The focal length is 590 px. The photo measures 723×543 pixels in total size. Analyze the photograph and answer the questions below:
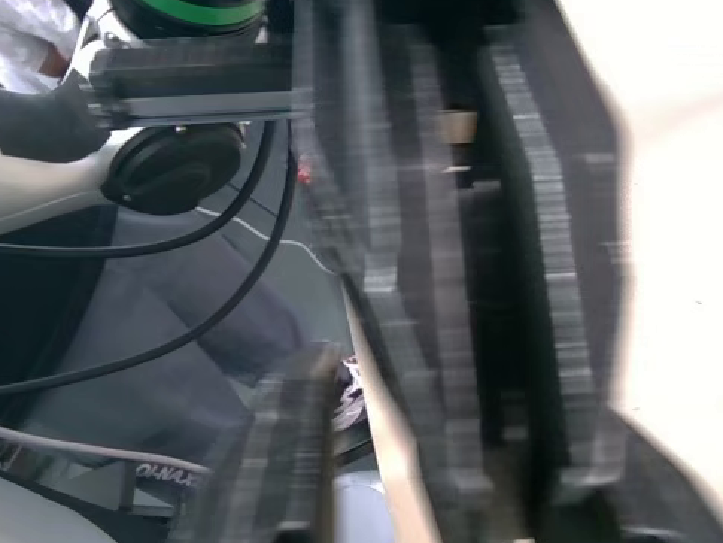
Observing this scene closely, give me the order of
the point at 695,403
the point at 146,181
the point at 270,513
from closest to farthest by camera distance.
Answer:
the point at 270,513 → the point at 695,403 → the point at 146,181

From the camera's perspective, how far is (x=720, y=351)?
0.21 m

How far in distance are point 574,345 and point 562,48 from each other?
0.128ft

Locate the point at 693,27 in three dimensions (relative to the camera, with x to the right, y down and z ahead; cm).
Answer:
(16.2, -11.9, 28.3)

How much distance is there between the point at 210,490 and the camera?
66mm

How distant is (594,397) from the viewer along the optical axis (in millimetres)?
64

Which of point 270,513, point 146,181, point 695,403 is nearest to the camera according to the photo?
point 270,513

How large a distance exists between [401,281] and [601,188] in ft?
0.08

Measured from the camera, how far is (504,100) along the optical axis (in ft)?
0.24

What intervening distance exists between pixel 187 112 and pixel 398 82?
0.341 ft

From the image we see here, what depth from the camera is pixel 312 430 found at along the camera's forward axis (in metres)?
0.07

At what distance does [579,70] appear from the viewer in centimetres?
7.4

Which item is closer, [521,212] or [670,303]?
[521,212]

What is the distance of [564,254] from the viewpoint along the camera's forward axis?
0.06 metres

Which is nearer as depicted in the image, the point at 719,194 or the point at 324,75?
the point at 324,75

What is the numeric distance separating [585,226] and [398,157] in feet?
0.07

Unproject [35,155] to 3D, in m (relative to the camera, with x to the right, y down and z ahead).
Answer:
(-0.136, -0.048, 0.252)

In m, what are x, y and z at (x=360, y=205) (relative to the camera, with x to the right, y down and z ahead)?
(0.000, -0.008, 0.068)

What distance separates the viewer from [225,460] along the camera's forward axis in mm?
69

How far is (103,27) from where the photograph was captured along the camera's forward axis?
0.23 metres

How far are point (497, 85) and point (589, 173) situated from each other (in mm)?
17

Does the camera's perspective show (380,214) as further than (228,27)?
No
